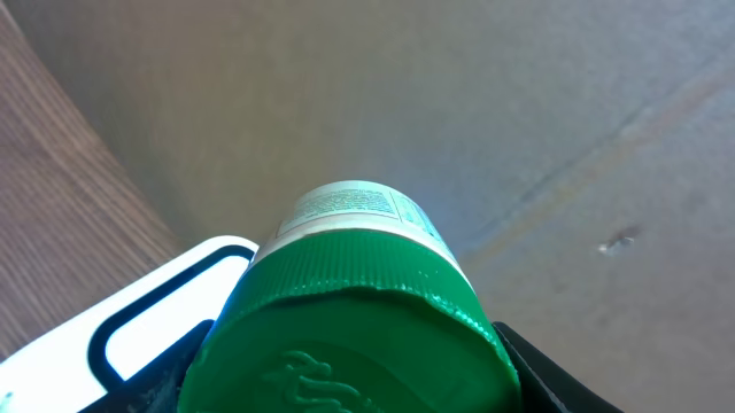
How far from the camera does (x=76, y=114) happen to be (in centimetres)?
30.2

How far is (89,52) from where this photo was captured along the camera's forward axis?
321 mm

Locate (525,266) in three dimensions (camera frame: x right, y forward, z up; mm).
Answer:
(90, 207, -35)

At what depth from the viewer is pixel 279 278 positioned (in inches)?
2.67

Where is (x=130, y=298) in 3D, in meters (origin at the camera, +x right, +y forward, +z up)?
(-0.096, 0.152, -0.039)

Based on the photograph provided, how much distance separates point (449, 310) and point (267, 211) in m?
0.223

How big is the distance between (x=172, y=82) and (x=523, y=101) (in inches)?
10.05

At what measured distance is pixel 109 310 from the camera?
0.146 meters

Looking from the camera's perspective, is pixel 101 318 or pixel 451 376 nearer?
pixel 451 376

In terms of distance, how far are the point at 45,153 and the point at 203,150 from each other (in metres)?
0.104

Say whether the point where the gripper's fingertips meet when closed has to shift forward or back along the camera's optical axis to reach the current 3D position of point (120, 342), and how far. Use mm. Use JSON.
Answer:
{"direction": "forward", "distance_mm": 47}

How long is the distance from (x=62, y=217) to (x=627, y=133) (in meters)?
0.327

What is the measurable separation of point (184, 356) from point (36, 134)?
11.38 inches

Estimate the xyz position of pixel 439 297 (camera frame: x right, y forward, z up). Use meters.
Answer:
(0.013, 0.065, -0.016)

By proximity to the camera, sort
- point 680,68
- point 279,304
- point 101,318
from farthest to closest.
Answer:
point 680,68 → point 101,318 → point 279,304

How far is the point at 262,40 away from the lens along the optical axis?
0.253 meters

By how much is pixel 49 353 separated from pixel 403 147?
18.6 centimetres

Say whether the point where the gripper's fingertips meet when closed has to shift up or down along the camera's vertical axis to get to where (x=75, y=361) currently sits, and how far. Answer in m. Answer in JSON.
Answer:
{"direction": "down", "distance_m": 0.021}

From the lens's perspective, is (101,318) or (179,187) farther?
(179,187)

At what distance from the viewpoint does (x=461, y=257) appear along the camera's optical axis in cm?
22.0

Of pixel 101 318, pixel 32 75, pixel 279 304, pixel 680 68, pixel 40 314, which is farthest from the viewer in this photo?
pixel 32 75

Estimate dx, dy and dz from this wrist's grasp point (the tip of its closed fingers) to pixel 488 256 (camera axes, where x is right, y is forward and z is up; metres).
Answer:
(0.072, 0.119, 0.005)

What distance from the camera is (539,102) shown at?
0.629 feet

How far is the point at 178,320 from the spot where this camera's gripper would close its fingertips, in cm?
10.3

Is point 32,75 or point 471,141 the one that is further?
point 32,75

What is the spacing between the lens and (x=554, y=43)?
0.186 metres

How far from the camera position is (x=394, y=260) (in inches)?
2.78
